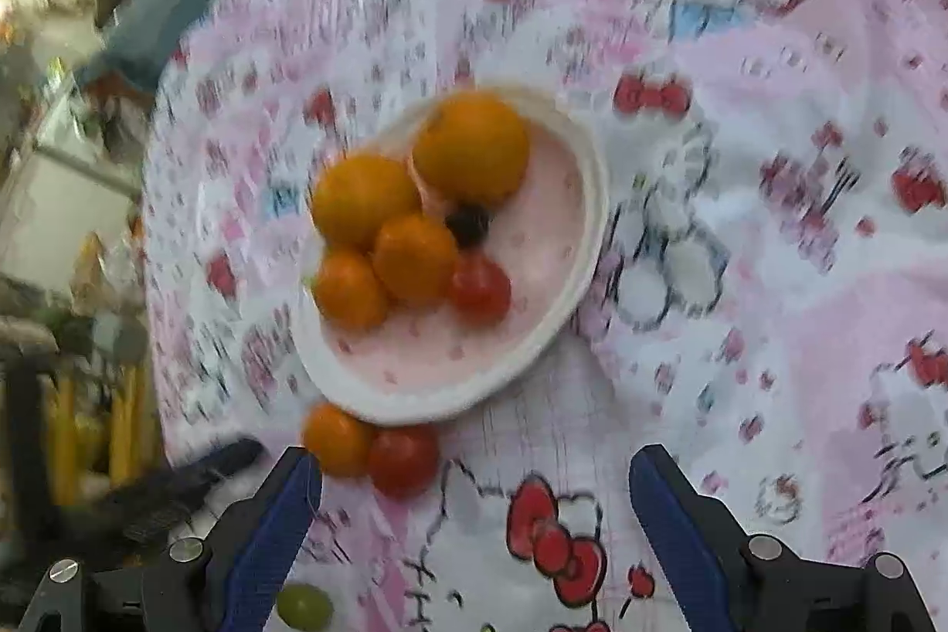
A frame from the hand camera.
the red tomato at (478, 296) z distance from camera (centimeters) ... 21.7
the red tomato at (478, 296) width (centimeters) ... 2.9
